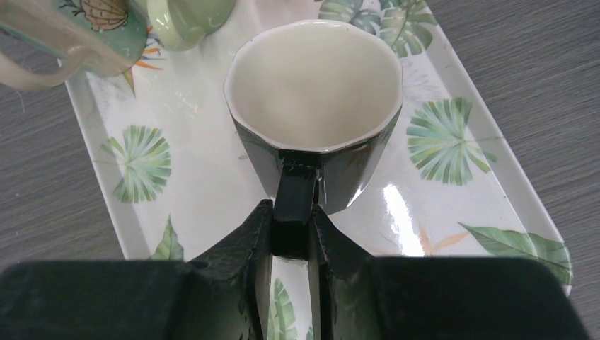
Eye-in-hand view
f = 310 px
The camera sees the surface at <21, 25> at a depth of 19.3 centimeters.
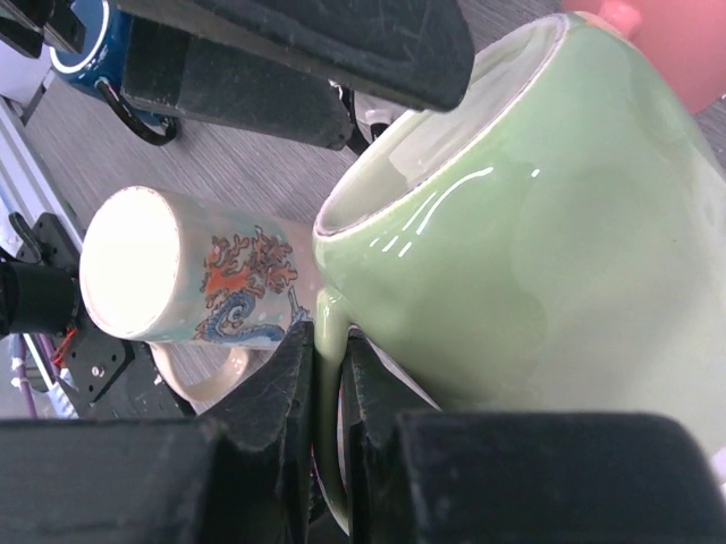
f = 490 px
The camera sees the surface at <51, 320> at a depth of 41.4 centimeters.
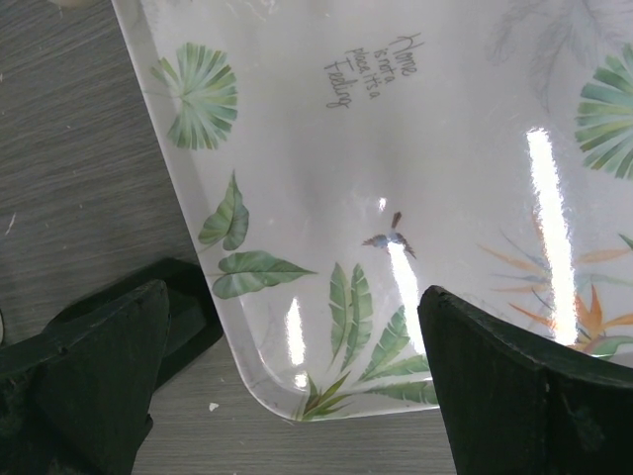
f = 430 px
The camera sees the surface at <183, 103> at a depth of 29.4 centimeters.
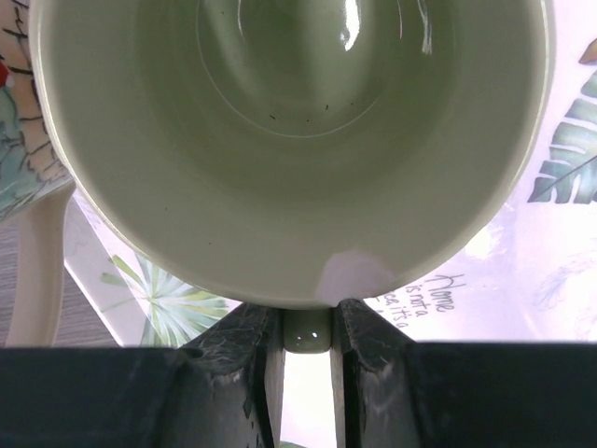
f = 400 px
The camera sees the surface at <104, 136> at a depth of 10.1 centimeters.
